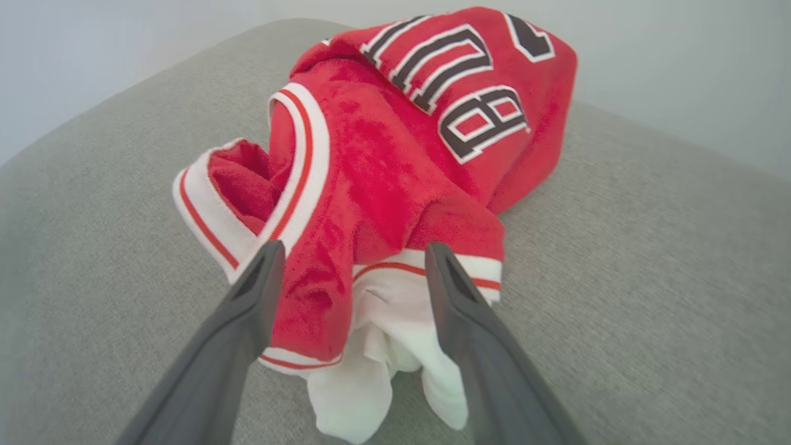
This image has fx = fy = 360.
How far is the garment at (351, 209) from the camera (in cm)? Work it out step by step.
True size ~ 17.6 cm
Edges: (292, 374), (422, 16)
Size in the image = sqrt((422 - 292)**2 + (374 - 16)**2) = 381 px
Distance from the camera = focal length * true size / size in the image = 360 * 17.6 / 381 = 16.6 cm
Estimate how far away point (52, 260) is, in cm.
27.0
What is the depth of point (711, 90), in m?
0.369
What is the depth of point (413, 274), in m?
0.151
